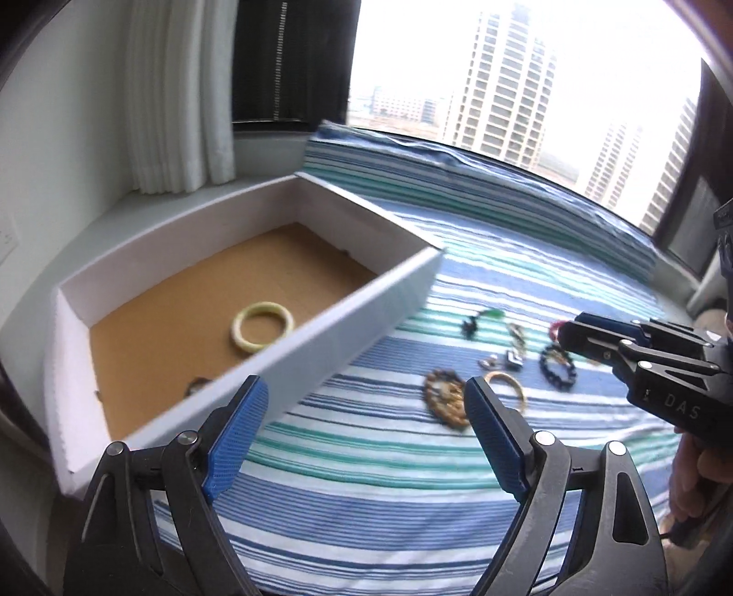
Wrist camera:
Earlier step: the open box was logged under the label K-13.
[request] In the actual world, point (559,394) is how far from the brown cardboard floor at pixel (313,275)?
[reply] 413 mm
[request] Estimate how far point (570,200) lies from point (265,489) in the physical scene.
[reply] 915 mm
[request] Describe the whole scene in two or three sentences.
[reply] A wrist or gripper camera looks over a surface covered with striped cloth beside a window, with tall buildings outside. A white-sided box sits on the left, and several bracelets and small trinkets lie on the cloth. Black gripper jaws with blue pads reach in from the bottom, and another black gripper held by a hand is at the right.
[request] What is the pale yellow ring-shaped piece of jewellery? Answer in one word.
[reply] Bangle
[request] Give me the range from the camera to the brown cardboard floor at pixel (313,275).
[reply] 427 mm
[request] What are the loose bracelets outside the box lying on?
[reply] A striped cloth
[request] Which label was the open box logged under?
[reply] K-13
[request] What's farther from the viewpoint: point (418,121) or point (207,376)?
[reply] Point (418,121)
